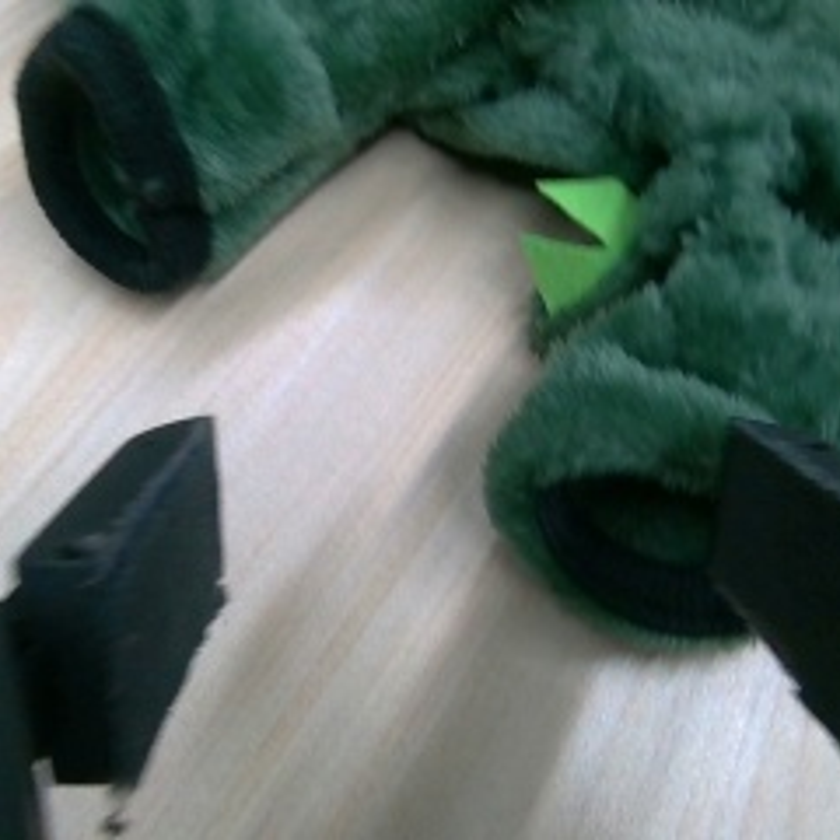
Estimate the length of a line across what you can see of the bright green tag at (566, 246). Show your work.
Physical span ≈ 1.8 cm
Edge pixels: (523, 246), (628, 246)
Apparent span = 628 - 523 = 105 px
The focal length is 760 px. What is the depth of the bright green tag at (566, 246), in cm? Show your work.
Depth = focal length * physical span / apparent span = 760 * 1.8 / 105 = 13.0 cm
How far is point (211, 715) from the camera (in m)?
0.116
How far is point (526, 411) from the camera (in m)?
0.111
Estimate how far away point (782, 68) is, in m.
0.138
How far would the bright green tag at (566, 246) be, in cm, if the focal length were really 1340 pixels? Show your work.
Depth = focal length * physical span / apparent span = 1340 * 1.8 / 105 = 23.0 cm
